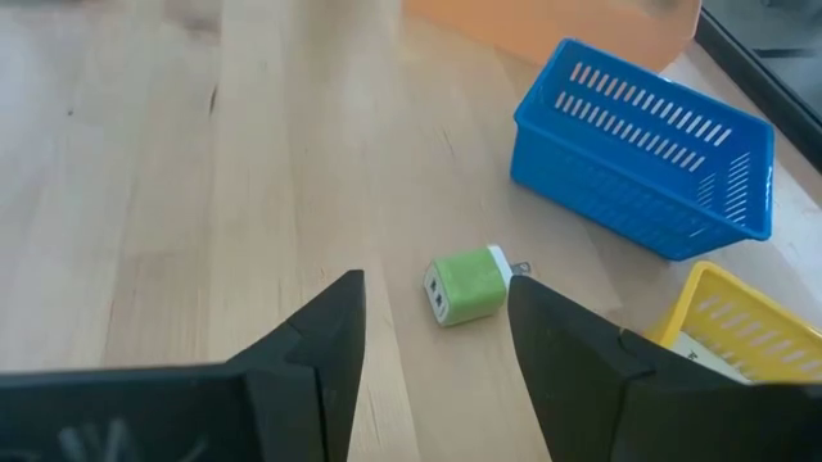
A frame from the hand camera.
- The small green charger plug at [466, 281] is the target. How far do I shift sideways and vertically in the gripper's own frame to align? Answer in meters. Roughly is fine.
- right by 0.02 m, down by 0.04 m
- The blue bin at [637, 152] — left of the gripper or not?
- nope
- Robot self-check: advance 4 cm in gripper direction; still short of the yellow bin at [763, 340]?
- yep
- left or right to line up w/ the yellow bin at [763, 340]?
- right
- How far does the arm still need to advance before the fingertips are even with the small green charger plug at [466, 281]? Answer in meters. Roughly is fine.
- 0.09 m
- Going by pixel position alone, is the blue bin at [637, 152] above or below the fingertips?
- above
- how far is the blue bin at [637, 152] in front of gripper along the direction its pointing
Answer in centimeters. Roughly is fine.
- 23 cm
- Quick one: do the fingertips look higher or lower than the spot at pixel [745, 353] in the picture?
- higher
